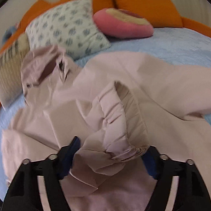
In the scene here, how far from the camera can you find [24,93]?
1.107 feet

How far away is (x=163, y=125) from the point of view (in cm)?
10.4

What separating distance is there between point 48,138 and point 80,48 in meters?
0.37

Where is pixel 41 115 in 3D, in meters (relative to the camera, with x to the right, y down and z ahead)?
(-0.157, 0.021, 0.208)

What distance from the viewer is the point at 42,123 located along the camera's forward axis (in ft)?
0.63

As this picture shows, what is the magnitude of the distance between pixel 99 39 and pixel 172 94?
1.304 ft

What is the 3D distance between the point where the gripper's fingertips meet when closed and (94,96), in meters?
0.08

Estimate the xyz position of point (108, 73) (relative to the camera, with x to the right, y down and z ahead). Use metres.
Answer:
(0.005, -0.060, 0.181)

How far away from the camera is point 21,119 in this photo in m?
0.23

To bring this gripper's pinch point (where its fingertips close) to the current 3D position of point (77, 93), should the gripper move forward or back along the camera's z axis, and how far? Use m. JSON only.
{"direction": "forward", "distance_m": 0.072}

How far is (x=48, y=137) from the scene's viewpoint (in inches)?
6.33

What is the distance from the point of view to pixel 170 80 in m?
0.13

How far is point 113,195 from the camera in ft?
0.27

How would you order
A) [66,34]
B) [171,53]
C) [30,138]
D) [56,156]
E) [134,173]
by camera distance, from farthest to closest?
[66,34] → [171,53] → [30,138] → [134,173] → [56,156]

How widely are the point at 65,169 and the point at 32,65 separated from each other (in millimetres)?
426

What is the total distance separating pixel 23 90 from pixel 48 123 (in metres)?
0.32

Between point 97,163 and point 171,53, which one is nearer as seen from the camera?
point 97,163

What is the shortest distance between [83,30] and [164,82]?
0.40 metres

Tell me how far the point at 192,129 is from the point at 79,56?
45.7cm

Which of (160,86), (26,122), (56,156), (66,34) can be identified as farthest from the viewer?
(66,34)

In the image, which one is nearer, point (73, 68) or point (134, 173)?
point (134, 173)

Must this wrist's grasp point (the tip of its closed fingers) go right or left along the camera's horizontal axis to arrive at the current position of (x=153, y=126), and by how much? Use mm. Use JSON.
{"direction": "right", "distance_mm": 56}

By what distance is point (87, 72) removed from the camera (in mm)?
215

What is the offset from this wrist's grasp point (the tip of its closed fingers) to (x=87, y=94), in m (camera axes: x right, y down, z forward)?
(-0.035, -0.064, 0.056)

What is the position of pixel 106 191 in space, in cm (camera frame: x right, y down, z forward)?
(0.0, 10.5, 8.9)

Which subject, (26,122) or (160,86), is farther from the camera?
(26,122)

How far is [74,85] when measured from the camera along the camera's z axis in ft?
0.73
